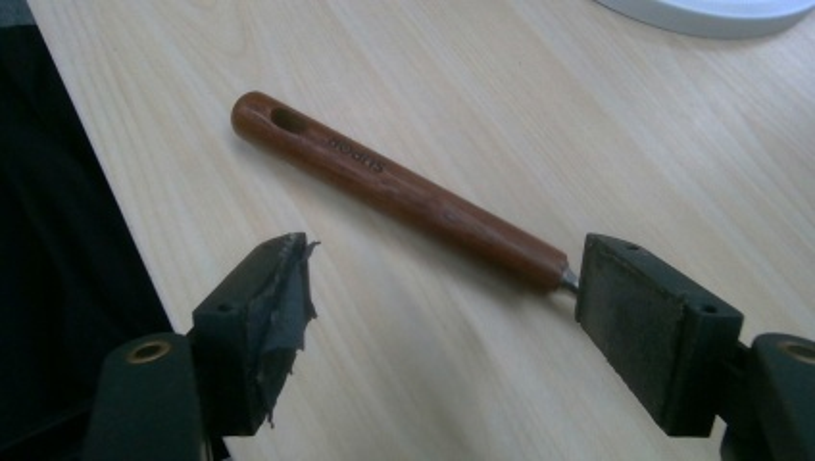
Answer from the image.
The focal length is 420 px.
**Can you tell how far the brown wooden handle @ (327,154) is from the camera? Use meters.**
Roughly 0.143 m from the viewpoint.

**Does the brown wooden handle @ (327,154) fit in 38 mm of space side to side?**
yes

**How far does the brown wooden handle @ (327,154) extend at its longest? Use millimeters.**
About 126 mm, I think.

